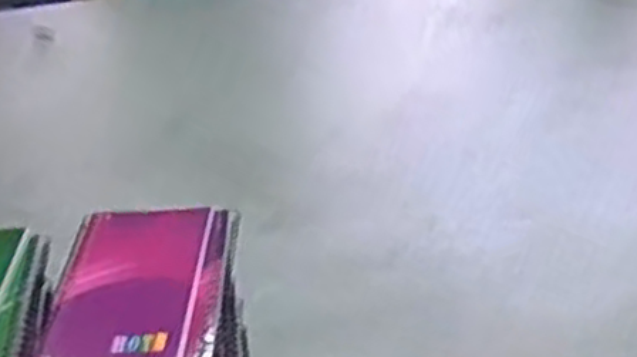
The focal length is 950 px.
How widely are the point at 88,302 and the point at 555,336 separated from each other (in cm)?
33.7

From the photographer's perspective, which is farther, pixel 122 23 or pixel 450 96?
pixel 122 23

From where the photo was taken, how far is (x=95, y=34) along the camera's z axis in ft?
3.799

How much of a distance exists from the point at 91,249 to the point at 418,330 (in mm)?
258

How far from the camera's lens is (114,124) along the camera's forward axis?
3.379 feet

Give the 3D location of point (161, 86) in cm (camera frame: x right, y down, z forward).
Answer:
(-17.7, -10.4, 107.9)

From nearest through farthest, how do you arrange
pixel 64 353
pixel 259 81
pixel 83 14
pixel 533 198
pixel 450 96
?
1. pixel 64 353
2. pixel 533 198
3. pixel 450 96
4. pixel 259 81
5. pixel 83 14

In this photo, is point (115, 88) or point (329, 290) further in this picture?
point (115, 88)

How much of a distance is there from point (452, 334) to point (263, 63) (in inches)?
19.14

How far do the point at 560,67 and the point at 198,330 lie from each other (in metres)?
0.588

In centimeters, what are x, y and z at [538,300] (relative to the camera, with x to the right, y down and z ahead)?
(16.8, 9.3, 72.7)

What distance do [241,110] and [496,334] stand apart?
433 millimetres

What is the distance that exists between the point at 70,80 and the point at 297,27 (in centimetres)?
27.3

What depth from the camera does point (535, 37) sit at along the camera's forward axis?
1.053 metres

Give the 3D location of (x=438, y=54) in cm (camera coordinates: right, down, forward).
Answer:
(13.1, -13.5, 103.5)

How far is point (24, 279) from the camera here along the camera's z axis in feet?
1.978

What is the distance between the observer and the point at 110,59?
112.5 centimetres

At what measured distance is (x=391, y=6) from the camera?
3.744ft

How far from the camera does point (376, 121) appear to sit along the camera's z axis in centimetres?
97.0

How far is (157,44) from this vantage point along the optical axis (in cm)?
113.6

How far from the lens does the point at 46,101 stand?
107.1cm

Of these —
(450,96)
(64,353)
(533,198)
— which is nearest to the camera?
(64,353)

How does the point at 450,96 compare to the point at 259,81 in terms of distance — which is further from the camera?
the point at 259,81
